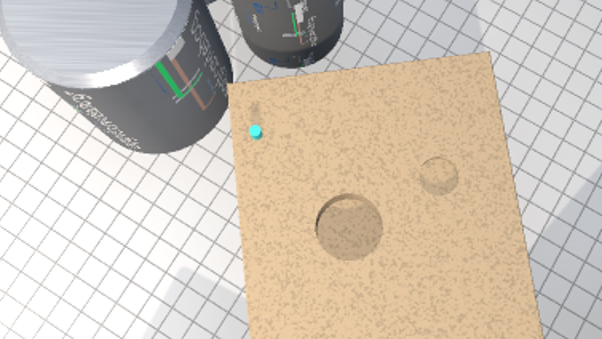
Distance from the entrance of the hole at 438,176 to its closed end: 0.4 cm
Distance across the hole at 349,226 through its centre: 2.9 cm
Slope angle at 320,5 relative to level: 90°
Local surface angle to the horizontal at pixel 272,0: 90°
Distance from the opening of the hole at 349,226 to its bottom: 1.4 cm
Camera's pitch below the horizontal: 77°
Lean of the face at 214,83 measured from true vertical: 0°
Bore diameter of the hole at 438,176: 1.8 cm
